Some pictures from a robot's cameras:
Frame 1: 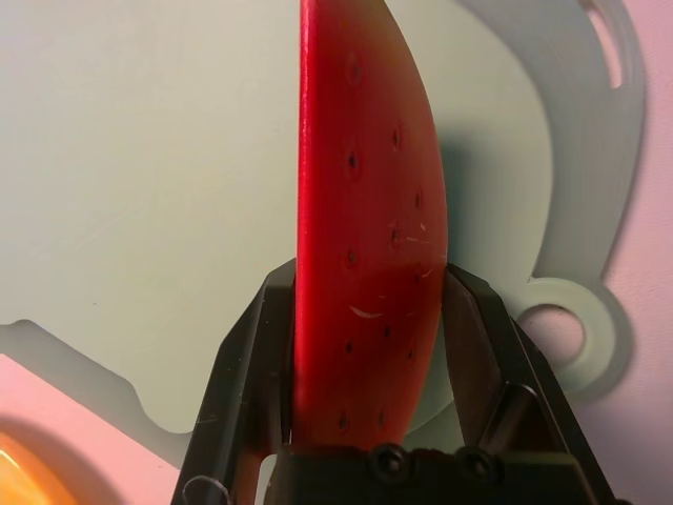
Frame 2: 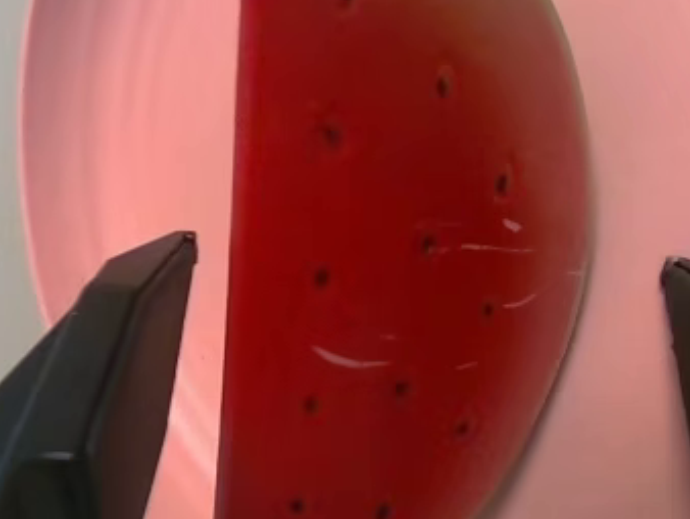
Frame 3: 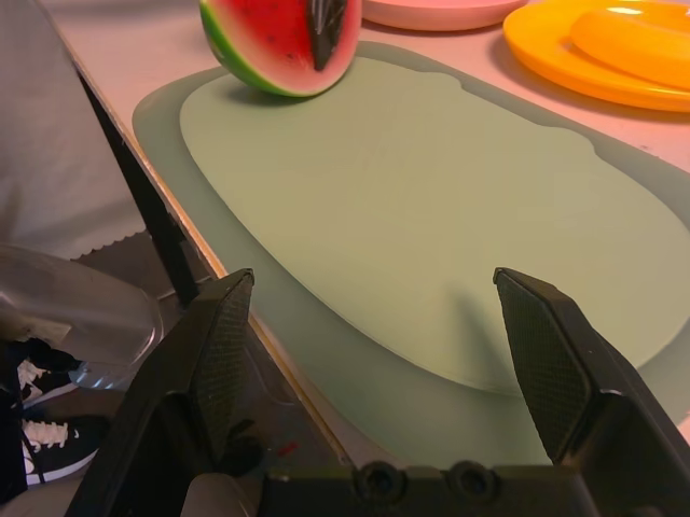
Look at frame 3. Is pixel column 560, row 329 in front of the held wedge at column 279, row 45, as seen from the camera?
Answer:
Yes
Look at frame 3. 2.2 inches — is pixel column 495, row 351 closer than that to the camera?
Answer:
No
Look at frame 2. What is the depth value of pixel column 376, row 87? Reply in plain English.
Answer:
Pixel column 376, row 87 sits 3.5 inches from the camera.
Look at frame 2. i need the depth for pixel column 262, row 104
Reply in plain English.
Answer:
From the lens, pixel column 262, row 104 is about 3.2 inches away.
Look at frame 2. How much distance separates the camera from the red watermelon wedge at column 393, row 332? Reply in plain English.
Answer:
From the look of it, the red watermelon wedge at column 393, row 332 is 3.9 inches from the camera.
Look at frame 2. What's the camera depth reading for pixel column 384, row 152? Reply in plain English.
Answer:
The distance from the camera to pixel column 384, row 152 is 3.6 inches.
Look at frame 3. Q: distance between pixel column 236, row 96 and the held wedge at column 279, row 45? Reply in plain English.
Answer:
The held wedge at column 279, row 45 lies at a distance from pixel column 236, row 96 of about 1.9 inches.
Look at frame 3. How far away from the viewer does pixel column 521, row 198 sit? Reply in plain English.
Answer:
The scene depth at pixel column 521, row 198 is 7.6 inches.
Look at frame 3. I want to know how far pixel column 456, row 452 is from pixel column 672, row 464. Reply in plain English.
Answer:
Pixel column 456, row 452 and pixel column 672, row 464 sit about 2.4 inches from each other.
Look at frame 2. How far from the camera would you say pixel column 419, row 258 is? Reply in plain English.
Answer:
Along the camera's viewing axis, pixel column 419, row 258 is 3.9 inches out.
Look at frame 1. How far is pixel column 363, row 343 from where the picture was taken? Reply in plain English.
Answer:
Looking through the camera, pixel column 363, row 343 is about 3.5 inches away.
